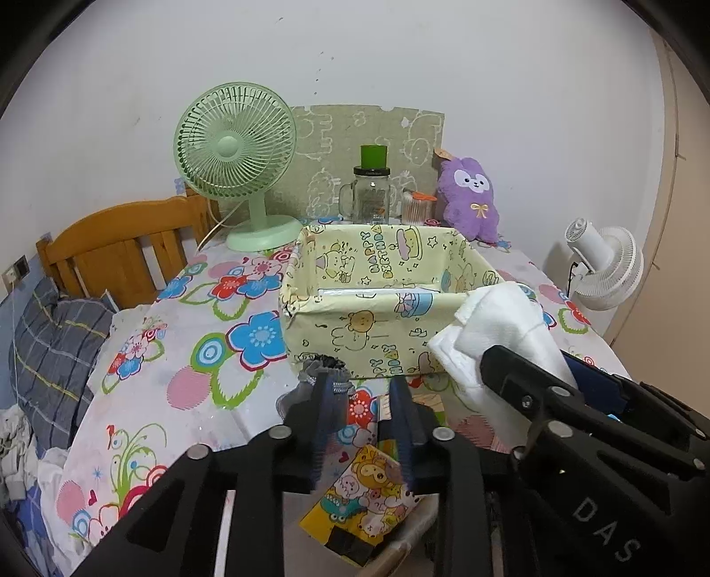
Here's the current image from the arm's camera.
Question: Depth estimate for the surface at (314, 173), please.
Answer: approx. 58.7 cm

Question: Distance between the cartoon-print pack located at (372, 488) and the green fan located at (234, 150) please
Answer: approx. 45.5 cm

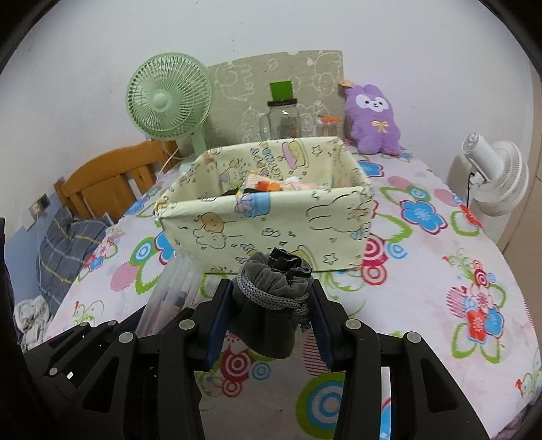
Question: Depth estimate for the grey drawstring pouch located at (271, 298), please.
Answer: approx. 9.3 cm

Question: Distance between the grey drawstring pouch located at (271, 298) and the box located at (271, 223) please
Answer: approx. 8.6 cm

